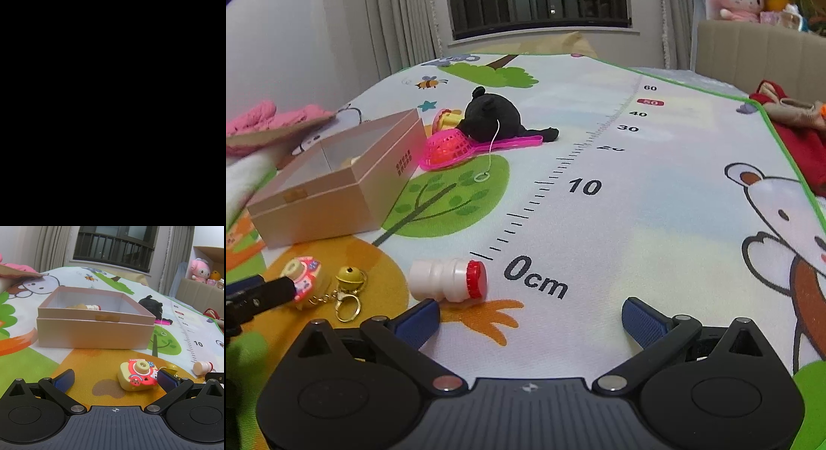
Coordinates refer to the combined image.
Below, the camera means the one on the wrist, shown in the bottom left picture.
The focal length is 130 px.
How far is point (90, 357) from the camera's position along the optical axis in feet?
0.624

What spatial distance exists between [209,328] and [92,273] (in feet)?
2.310

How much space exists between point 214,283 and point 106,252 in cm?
173.6

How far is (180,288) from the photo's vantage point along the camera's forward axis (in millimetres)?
1422

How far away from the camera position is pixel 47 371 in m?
0.143

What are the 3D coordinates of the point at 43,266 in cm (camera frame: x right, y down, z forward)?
(-106.7, -111.7, 157.7)

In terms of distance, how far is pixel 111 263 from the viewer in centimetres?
196.8

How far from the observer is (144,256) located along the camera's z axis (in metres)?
1.996

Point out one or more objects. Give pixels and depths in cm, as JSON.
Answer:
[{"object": "pink cardboard box", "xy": [95, 332], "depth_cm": 19.9}]

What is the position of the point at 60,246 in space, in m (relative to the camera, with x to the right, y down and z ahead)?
(-0.794, -1.390, 1.489)

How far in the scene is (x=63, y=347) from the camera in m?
0.198

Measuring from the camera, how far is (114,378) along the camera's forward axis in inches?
6.29

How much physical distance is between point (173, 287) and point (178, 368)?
2287mm

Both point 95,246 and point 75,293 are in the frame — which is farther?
point 95,246

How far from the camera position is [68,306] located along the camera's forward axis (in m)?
0.340

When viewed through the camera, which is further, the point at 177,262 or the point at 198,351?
the point at 177,262

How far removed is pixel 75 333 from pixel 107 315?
5.6 cm

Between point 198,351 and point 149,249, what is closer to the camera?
point 198,351
